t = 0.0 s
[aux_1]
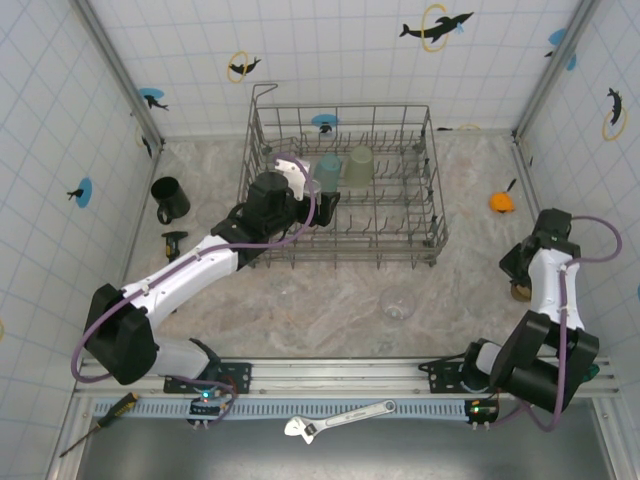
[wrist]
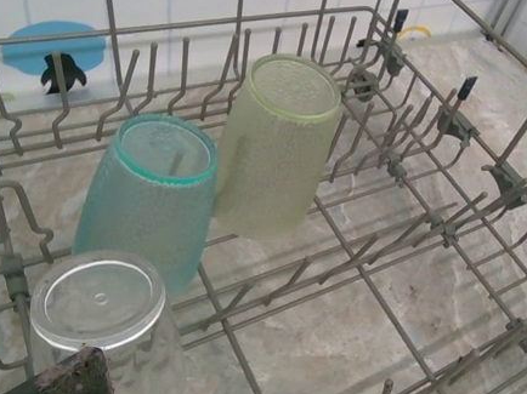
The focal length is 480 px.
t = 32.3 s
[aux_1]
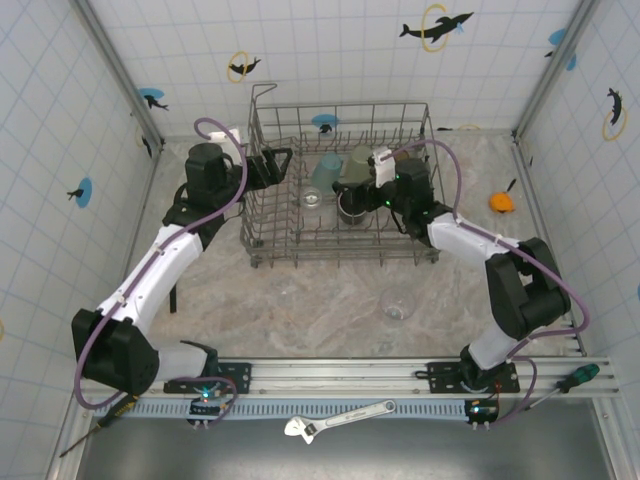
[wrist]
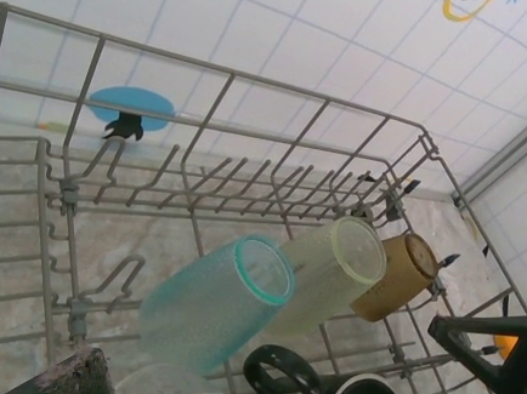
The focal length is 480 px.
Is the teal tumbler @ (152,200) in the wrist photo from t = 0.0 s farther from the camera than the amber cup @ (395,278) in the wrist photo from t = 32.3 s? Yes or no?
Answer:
No.
